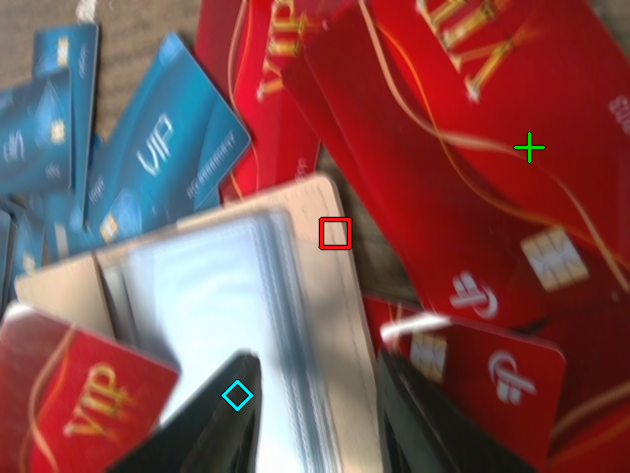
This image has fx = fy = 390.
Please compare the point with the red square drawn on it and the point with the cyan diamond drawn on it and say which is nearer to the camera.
the point with the cyan diamond drawn on it

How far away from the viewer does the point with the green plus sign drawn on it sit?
7.9 cm

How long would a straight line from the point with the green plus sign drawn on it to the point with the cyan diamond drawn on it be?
7.6 cm

